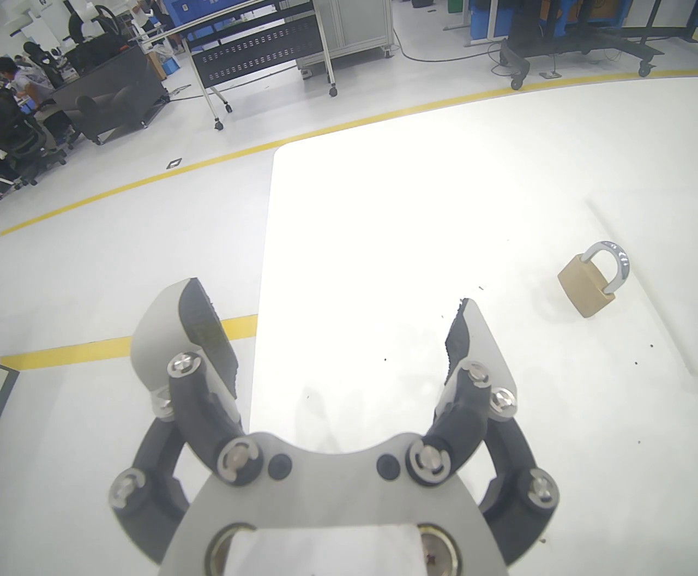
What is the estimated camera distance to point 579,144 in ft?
1.03

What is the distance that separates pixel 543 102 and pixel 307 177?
0.39 meters

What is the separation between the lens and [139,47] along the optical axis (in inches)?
95.46

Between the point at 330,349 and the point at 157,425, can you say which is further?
the point at 330,349

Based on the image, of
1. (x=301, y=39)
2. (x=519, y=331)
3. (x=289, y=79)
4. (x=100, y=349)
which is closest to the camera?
(x=519, y=331)

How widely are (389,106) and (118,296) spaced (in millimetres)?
2104

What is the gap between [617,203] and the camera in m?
0.26

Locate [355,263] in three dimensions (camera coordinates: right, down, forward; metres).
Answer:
(0.019, -0.028, 0.289)

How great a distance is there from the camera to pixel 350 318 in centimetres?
25.5

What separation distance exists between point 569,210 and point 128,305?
1631 millimetres

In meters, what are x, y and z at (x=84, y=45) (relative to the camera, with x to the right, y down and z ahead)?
(-2.467, -2.359, 2.166)

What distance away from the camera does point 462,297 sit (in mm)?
244

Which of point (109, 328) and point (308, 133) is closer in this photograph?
point (109, 328)

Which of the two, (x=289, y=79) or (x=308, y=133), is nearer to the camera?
(x=308, y=133)

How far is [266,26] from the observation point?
1783mm

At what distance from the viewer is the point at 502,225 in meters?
0.28

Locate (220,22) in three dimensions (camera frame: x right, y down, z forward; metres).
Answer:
(-0.896, -2.017, 1.824)

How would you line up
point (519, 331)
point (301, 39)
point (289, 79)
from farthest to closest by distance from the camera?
1. point (289, 79)
2. point (301, 39)
3. point (519, 331)

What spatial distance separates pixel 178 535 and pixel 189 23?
2626 millimetres

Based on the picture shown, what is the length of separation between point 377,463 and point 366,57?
340.9 centimetres

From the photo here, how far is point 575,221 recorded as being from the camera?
259 millimetres

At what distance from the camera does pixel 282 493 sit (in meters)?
0.06

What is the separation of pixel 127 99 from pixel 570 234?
11.863 feet
